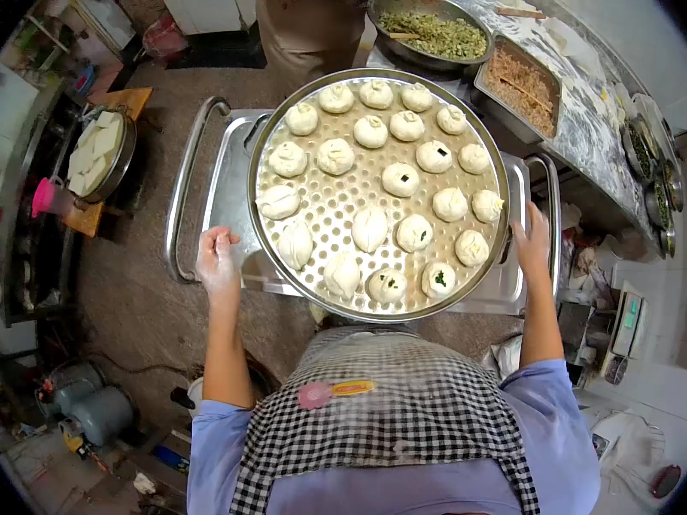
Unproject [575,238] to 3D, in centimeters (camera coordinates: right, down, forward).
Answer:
(162.1, -13.5, 131.3)

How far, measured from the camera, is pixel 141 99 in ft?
2.984

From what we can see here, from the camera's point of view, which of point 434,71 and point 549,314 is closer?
point 549,314

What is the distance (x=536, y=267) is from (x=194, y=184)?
0.719 meters

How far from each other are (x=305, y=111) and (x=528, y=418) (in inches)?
21.23

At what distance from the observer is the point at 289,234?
0.427 metres

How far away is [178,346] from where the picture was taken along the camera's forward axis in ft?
3.961

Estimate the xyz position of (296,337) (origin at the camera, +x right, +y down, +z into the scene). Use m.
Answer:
(-0.231, 0.397, 1.257)

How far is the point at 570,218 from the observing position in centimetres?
104.8

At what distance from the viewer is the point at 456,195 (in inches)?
16.80

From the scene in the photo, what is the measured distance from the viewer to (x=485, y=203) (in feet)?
1.423

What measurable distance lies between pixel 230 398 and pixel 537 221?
56.7 centimetres

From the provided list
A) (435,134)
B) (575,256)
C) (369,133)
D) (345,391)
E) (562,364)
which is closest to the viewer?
(345,391)

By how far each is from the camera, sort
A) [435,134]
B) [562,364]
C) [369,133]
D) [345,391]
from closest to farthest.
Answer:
[345,391], [562,364], [369,133], [435,134]

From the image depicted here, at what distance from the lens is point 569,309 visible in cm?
125.2

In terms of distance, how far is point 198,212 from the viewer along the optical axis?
1.757 ft

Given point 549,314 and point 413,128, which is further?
point 413,128

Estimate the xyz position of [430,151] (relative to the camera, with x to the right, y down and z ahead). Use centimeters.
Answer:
(15.6, -19.2, 43.3)

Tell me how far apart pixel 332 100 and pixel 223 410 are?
547mm

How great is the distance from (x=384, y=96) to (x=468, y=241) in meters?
0.318

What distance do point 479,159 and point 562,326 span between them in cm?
160.2

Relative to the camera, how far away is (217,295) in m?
0.330

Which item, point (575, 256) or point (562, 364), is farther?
point (575, 256)
